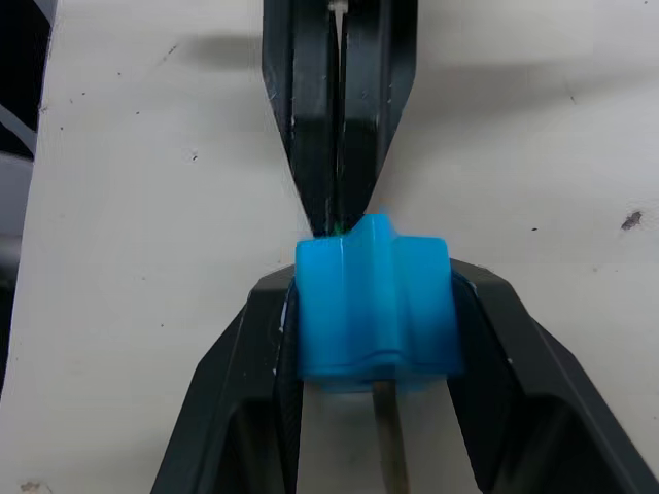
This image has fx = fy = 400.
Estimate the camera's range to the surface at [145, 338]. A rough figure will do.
Roughly 4 inches

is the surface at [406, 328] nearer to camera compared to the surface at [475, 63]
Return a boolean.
True

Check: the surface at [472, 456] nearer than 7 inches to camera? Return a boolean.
True

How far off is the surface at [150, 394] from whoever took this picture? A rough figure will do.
Roughly 4 inches

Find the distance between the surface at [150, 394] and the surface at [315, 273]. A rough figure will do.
Roughly 2 inches

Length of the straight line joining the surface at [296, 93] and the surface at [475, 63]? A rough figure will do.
Roughly 3 inches

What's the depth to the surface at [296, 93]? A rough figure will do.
Roughly 3 inches

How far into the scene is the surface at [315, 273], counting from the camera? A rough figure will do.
Roughly 3 inches

